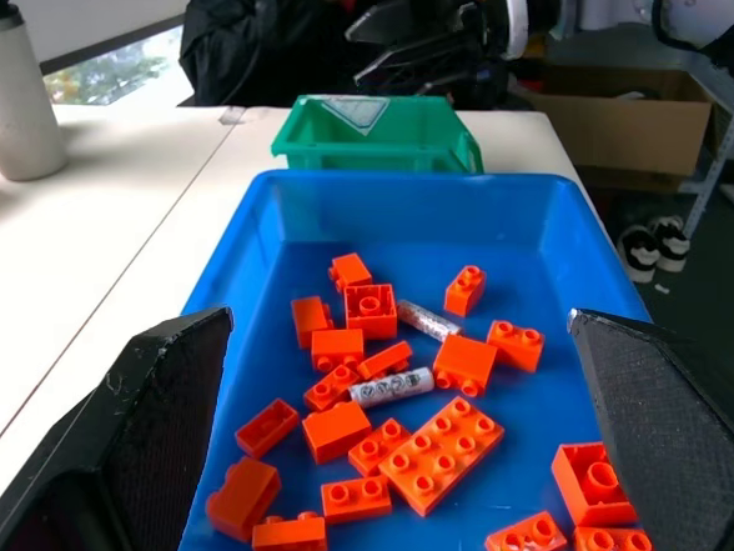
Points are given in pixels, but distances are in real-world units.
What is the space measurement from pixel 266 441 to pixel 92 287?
8.13 inches

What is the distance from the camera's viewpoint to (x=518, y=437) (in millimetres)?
245

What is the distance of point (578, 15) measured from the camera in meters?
0.35

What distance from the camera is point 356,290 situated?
305 millimetres

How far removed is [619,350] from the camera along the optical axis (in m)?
0.08

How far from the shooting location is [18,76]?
1.497ft

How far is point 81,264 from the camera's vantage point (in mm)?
378

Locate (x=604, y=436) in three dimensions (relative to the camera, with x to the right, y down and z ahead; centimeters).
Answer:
(4.3, 2.9, 8.8)

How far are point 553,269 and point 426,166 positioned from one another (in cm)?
11.6

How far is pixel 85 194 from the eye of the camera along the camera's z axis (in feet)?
1.55

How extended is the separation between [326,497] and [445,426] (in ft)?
0.22

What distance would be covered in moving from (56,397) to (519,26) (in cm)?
37.9

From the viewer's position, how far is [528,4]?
33.8 cm

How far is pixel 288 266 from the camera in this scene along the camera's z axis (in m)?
0.36

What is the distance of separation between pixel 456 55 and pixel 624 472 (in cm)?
38.0

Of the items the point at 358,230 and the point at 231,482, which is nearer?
the point at 231,482

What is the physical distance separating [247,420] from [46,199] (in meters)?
0.36

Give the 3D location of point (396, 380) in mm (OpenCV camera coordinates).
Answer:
(16, 56, 259)

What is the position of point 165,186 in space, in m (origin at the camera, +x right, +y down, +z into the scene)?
(-0.198, -0.087, 0.479)

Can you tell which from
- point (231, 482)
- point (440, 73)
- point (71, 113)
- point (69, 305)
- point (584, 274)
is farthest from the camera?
point (71, 113)

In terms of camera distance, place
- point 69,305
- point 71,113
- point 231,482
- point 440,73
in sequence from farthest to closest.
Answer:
point 71,113
point 440,73
point 69,305
point 231,482

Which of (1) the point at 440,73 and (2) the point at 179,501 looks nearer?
(2) the point at 179,501

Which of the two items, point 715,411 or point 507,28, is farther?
point 507,28
